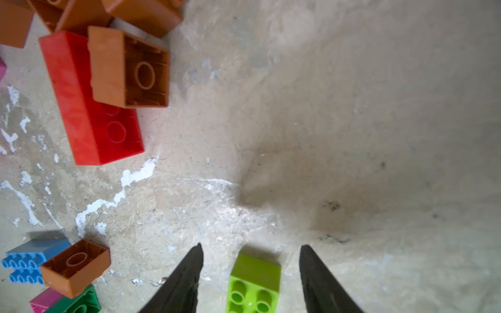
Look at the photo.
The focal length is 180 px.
Which sits closer to the frame's left border: the orange-brown brick at (x=127, y=68) or the light green brick at (x=254, y=282)?

the orange-brown brick

If y increases upward from the bottom of the image, is the y of the orange-brown brick at (x=127, y=68) minus the y of the light green brick at (x=254, y=282) negative or positive?

positive

If the arm was aimed at the light green brick at (x=254, y=282) but stopped at the orange-brown brick at (x=127, y=68), on which side of its target did it miss, left or right?

left

If the robot shifts sideways to the camera's right, does it go toward or away from the long red brick at (x=89, y=103)?

away from

Moving your eyes downward from the top of the picture, which do you hit first: the light green brick at (x=254, y=282) or the orange-brown brick at (x=127, y=68)?

the orange-brown brick

